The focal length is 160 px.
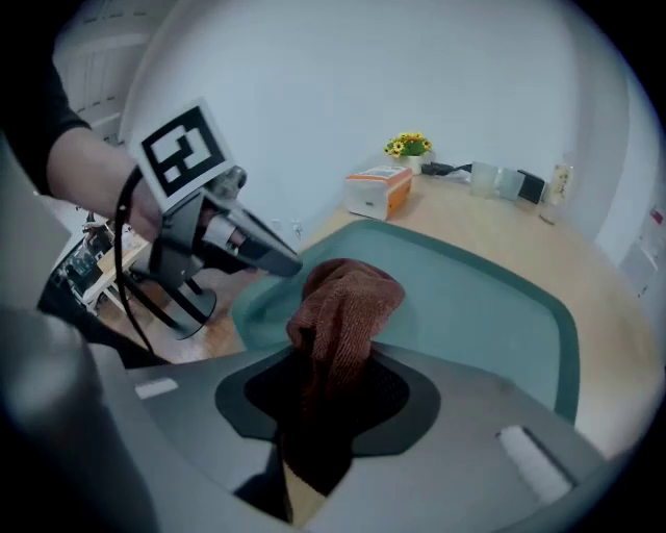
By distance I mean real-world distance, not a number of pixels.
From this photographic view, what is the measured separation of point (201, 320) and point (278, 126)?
157.6 centimetres

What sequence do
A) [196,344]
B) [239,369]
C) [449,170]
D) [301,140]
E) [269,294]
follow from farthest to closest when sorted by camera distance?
[196,344] > [301,140] > [449,170] > [269,294] > [239,369]

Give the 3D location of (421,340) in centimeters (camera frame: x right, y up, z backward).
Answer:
(7.8, -6.7, -11.8)

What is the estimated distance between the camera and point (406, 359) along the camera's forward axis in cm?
7.1

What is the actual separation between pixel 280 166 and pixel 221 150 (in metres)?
1.053

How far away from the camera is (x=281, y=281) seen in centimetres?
18.5

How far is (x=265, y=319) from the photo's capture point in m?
0.155

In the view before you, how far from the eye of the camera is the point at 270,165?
3.081 ft

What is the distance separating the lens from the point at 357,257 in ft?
0.684

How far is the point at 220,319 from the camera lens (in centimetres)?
111.2

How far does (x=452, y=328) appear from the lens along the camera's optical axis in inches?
4.67

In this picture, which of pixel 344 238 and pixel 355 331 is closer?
pixel 355 331

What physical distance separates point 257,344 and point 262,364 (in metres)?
0.085

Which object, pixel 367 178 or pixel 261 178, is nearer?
pixel 367 178

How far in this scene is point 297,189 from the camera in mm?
1012

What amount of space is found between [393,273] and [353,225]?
107mm

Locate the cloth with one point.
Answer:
[342, 303]

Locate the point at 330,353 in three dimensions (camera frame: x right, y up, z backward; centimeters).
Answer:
(-0.1, -4.9, -7.8)
